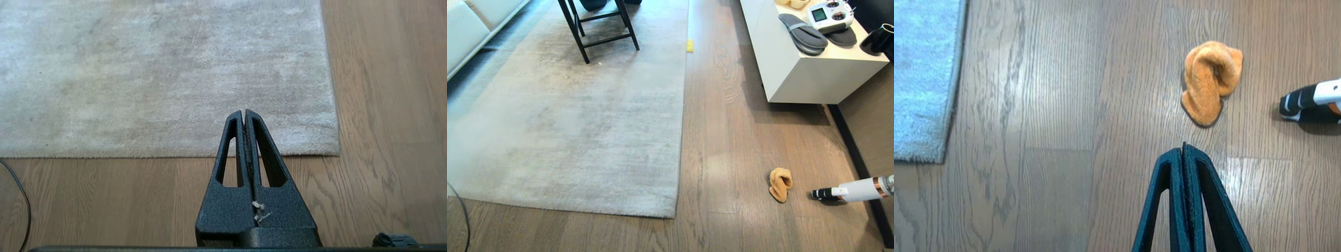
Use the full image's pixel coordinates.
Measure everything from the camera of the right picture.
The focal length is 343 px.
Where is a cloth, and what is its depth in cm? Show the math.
Location: (1211, 82)
Opposite edges: (1193, 120), (1222, 43)
Span in the image = sqrt((1222 - 1193)**2 + (120 - 43)**2) = 82 px
Real span ~ 14.7 cm
Depth = focal length * real span / span in the image = 343 * 14.7 / 82 = 61.5 cm
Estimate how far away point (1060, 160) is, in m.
0.646
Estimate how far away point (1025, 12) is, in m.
0.680
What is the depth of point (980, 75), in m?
0.664
